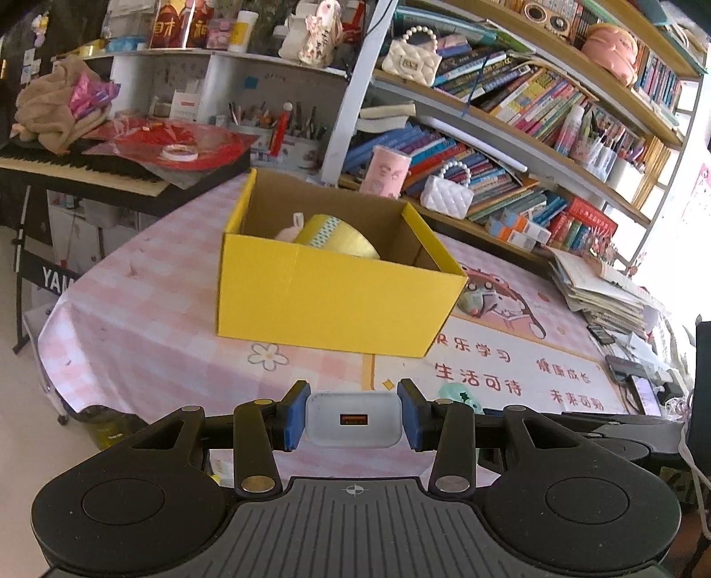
<question>Determine whether the point at (x=597, y=198) is positioned at a distance of less than 200 cm from the camera. Yes or no?</question>
<answer>yes</answer>
<question>Report the point-to-point distance between the point at (x=628, y=262) and the point at (x=597, y=198). I need it in centimetres.</question>
<answer>30.0 cm</answer>
<question>Which object, the point at (x=529, y=97) or the point at (x=628, y=262), has more distance to the camera?</question>
<answer>the point at (x=628, y=262)</answer>
<question>Quick one: depth of the point at (x=540, y=144) in centimetres?</question>
<answer>65.8 cm</answer>
<question>please estimate depth for the point at (x=503, y=45)
I need it in centimetres.</question>
<answer>56.1 cm</answer>
